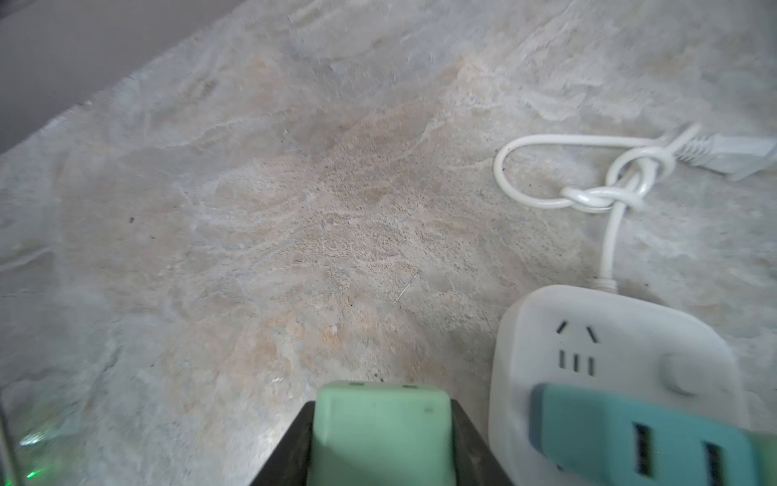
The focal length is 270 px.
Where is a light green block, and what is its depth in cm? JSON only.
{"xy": [381, 426], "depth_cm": 7.5}
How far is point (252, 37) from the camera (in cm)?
26.9
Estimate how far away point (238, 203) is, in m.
0.208
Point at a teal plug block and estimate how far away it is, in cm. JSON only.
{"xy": [616, 439], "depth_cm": 7.9}
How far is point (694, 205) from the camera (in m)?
0.180
